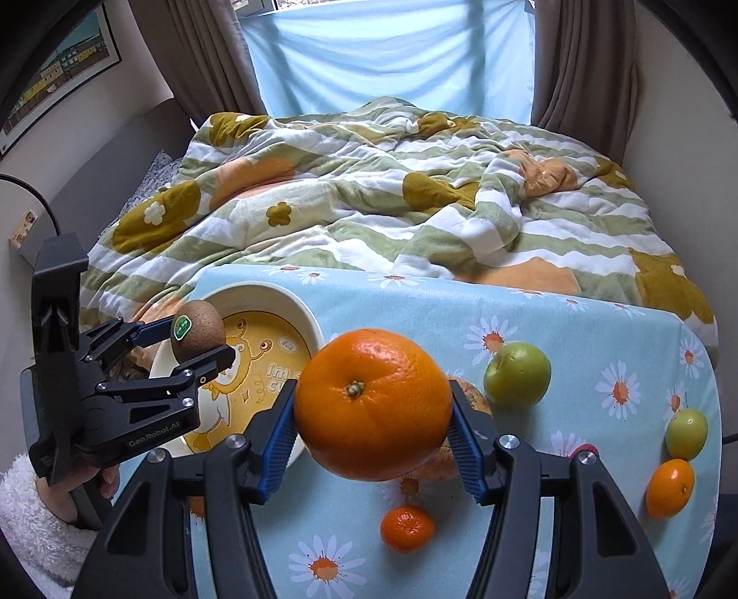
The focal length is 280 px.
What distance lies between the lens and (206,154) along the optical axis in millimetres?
764

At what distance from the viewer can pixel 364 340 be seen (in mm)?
97

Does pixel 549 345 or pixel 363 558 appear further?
pixel 549 345

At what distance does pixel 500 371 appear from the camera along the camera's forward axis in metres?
0.181

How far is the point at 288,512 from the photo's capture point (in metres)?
0.183

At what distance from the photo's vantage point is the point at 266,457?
0.072 metres

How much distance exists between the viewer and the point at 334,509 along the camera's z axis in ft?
0.598

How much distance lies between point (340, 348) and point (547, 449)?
0.654ft

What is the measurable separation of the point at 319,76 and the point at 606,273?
4.596 ft

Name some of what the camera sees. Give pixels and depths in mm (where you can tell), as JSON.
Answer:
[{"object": "fluffy white sleeve", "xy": [27, 521]}, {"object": "plate", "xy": [295, 303], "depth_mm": 242}, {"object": "green fruit", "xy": [516, 374], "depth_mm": 172}, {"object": "rumpled flowered quilt", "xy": [369, 194], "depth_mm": 609}, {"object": "kiwi", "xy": [198, 336], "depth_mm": 179}, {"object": "blue daisy tablecloth", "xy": [577, 331], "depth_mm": 223}]

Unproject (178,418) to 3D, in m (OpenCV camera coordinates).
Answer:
(-0.103, 0.056, 0.120)

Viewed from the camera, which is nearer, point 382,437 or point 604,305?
point 382,437

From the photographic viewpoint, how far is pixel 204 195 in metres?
0.660

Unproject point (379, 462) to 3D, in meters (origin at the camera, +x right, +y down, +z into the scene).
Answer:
(0.003, 0.047, 0.081)

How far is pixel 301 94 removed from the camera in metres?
1.080

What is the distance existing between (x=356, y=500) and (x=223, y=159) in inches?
39.80

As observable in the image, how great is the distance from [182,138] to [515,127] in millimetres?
1548
